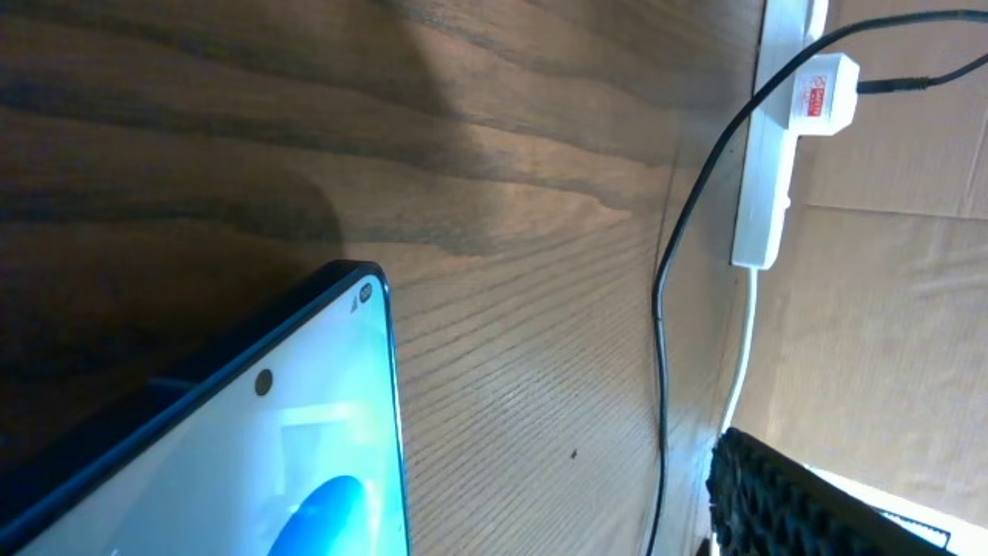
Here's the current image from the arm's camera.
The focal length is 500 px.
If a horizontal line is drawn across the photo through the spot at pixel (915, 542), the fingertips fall above it.
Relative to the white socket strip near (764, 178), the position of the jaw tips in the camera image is lower.
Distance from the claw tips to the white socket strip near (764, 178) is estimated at 0.344 metres.
